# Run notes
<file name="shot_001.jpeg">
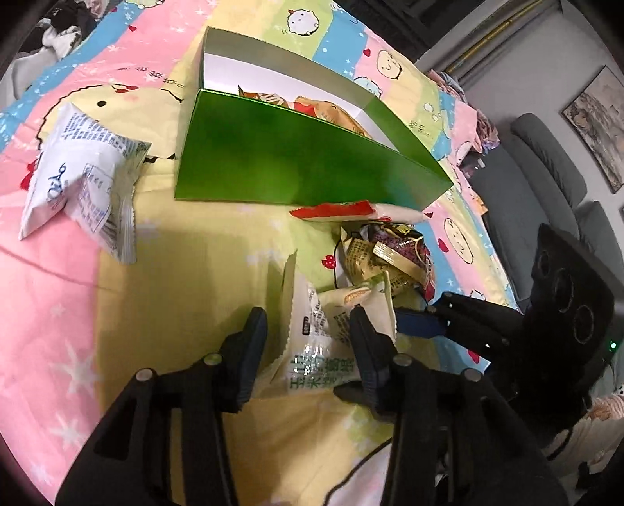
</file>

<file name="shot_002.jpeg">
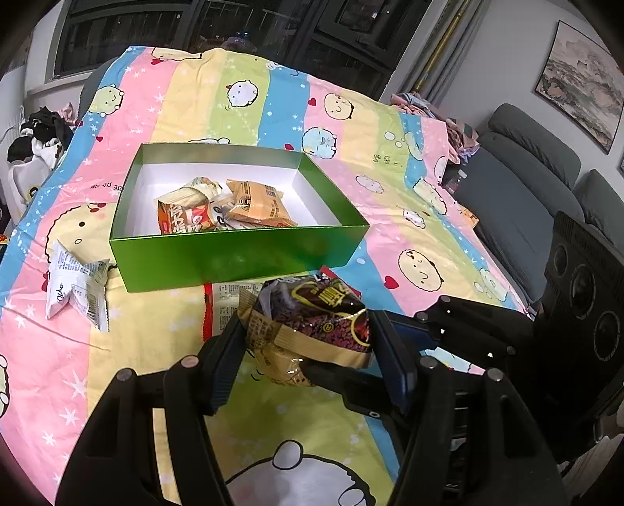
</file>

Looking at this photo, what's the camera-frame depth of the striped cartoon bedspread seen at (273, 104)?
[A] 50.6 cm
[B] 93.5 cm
A
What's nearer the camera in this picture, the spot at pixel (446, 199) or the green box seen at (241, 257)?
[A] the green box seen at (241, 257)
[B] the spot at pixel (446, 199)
A
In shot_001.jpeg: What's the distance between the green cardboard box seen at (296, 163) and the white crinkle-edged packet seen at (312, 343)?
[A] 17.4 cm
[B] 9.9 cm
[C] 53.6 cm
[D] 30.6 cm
B
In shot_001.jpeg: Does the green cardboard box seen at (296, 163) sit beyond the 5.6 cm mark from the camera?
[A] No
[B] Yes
B
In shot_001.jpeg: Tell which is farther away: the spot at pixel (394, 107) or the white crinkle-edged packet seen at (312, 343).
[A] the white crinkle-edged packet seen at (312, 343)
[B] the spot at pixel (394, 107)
B
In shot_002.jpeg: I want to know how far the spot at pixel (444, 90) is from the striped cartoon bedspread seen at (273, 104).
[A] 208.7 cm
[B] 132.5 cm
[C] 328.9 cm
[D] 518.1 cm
B
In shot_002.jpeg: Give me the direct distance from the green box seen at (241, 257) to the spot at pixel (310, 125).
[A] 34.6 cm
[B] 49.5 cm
B
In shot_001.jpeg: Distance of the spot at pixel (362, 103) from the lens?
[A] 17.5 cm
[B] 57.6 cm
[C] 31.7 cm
C
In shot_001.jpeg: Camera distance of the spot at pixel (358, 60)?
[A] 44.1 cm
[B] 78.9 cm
A
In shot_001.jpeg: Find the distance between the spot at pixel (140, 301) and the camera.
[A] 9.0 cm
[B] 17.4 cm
A
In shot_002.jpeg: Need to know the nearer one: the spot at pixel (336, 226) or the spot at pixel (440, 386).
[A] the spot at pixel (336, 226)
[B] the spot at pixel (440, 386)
B
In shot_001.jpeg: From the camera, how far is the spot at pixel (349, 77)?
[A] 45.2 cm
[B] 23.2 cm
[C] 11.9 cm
A
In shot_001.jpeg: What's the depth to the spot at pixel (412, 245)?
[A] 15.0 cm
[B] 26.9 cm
A
